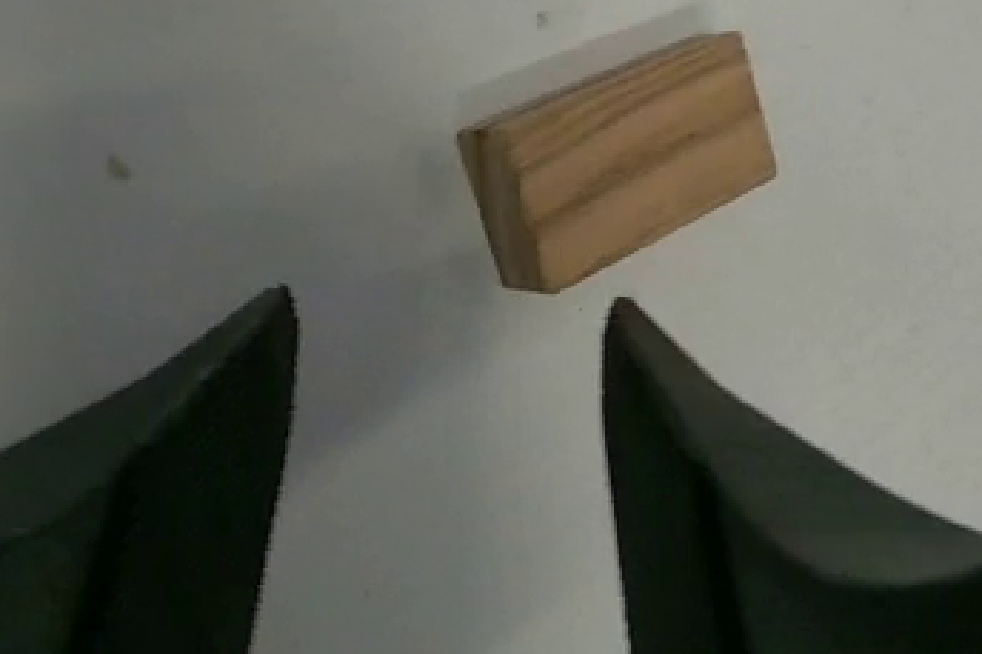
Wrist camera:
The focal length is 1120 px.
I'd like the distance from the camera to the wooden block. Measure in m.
Roughly 0.190 m.
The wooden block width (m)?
Looks like 0.031 m.
